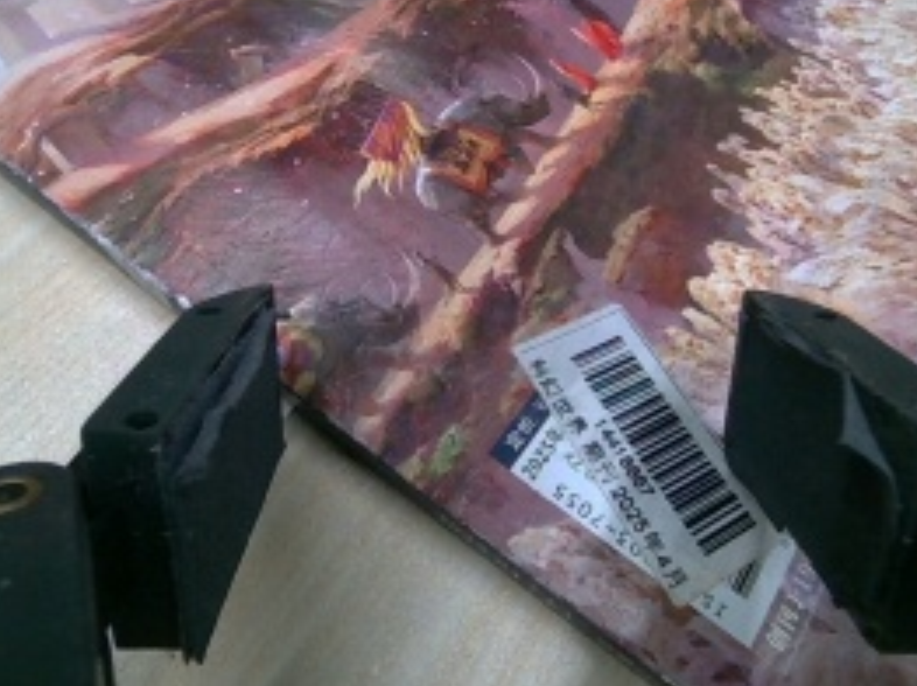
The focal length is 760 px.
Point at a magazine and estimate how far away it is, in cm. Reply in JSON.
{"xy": [530, 113], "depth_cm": 14.0}
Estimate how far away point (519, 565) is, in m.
0.100
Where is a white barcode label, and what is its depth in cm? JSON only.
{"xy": [628, 421], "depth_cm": 11.1}
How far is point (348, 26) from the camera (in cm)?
14.7
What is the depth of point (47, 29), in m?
0.137
